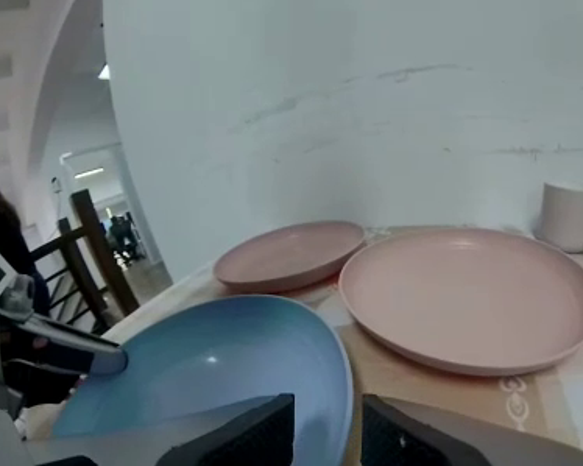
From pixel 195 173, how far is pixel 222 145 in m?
0.140

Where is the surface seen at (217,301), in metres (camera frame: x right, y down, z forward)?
(-0.072, 0.064, 0.217)

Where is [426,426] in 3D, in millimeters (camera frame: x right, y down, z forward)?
(44, 63, 53)

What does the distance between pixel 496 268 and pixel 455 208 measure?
0.620 ft

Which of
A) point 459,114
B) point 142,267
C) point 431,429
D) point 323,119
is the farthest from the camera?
point 142,267

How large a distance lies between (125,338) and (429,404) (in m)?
0.378

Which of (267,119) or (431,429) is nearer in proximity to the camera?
(431,429)

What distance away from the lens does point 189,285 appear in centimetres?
41.9

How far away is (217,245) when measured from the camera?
748mm

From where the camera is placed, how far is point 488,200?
13.45 inches

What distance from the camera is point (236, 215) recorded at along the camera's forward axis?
2.175ft

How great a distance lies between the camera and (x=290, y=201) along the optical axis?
1.837 ft

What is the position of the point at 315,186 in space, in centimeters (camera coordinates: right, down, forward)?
(5.1, -10.2, 51.5)

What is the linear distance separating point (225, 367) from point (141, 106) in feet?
3.018

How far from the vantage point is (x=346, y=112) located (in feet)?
1.430

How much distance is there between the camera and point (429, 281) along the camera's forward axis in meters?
0.237

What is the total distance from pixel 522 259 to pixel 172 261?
3.494 feet

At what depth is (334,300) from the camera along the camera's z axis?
0.253 m

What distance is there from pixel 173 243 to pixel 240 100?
585 millimetres

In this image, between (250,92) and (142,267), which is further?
(142,267)

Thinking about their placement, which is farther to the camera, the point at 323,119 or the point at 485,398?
the point at 323,119

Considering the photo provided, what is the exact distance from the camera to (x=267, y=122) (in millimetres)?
529

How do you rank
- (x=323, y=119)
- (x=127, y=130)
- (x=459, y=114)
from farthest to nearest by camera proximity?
(x=127, y=130) > (x=323, y=119) > (x=459, y=114)
